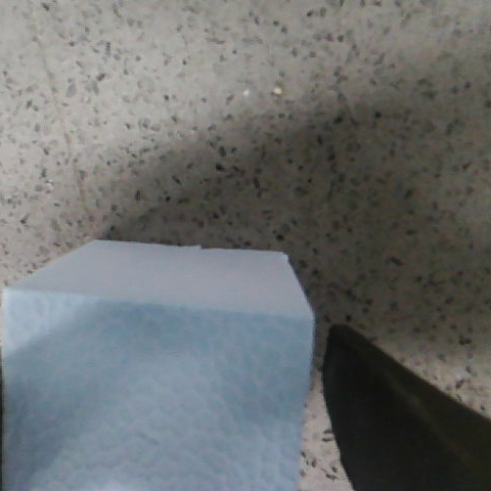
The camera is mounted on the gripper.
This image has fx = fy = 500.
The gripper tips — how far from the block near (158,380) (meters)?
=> 0.021
